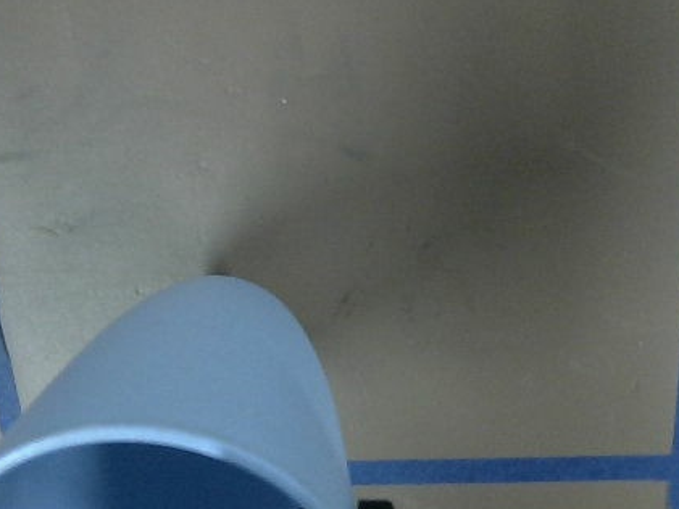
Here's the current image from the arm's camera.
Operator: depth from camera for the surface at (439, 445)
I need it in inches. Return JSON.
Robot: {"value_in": 10.2}
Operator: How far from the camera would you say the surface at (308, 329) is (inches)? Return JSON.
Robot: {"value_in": 9.8}
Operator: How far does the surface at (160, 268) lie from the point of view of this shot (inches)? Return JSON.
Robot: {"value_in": 9.6}
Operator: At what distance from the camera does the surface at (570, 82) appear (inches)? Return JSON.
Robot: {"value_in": 8.9}
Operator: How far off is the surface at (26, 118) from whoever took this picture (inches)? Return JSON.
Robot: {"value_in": 9.1}
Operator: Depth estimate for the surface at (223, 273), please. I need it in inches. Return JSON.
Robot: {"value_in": 9.6}
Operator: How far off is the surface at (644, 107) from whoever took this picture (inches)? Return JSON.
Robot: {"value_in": 9.0}
